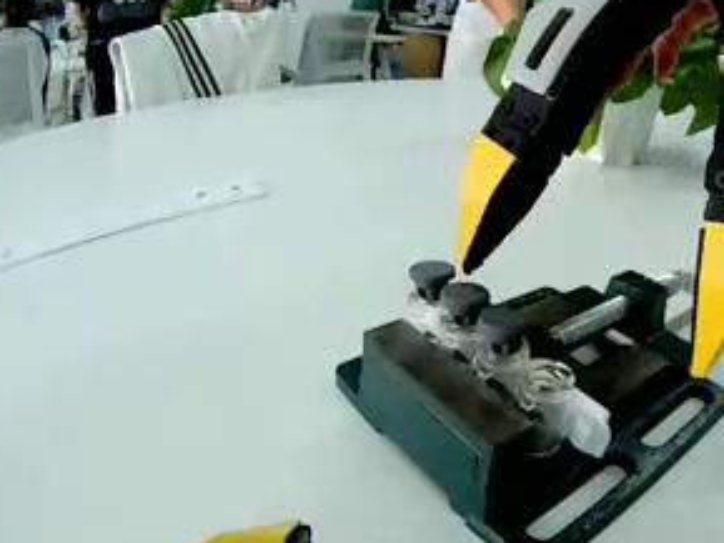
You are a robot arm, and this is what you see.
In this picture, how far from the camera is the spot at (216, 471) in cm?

21.0 cm.

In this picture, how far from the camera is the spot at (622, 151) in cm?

61.4 cm.

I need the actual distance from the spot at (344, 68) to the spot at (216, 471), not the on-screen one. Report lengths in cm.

321.6 cm.

